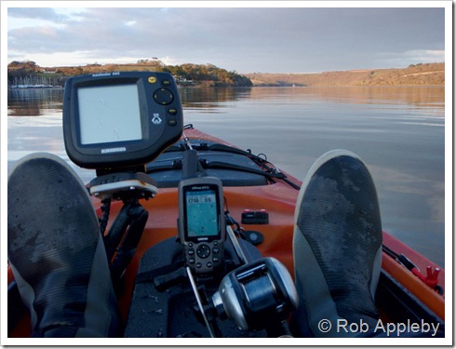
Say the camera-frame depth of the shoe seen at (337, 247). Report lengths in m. Approx. 0.944 m.
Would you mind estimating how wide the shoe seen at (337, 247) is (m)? Approx. 0.113 m.
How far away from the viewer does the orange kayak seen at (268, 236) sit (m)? Approx. 1.021 m.
